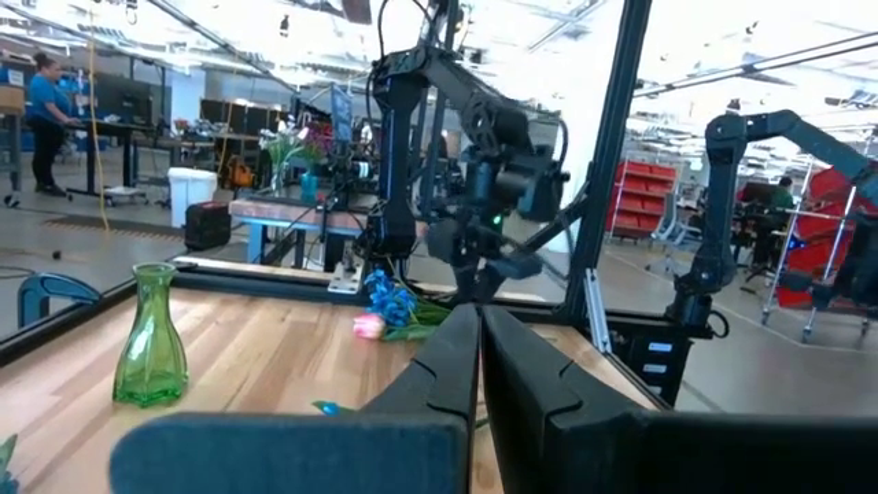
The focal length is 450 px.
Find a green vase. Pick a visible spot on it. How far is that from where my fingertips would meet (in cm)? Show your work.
Where the fingertips would meet: at (483, 329), depth ≈ 11.0 cm
Green vase: at (151, 369), depth ≈ 42.7 cm
Forward = object depth − fingertip depth = 42.7 − 11.0 = 31.7 cm
Right of the fingertips ≈ -29.1 cm
Down from the fingertips ≈ 9.6 cm
Straight-line distance = √(forward² + right² + down²) = √(31.7² + (-29.1)² + 9.6²) = 44.1 cm
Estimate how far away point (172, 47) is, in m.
4.66
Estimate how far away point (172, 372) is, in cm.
44.3
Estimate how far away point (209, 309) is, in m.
0.67
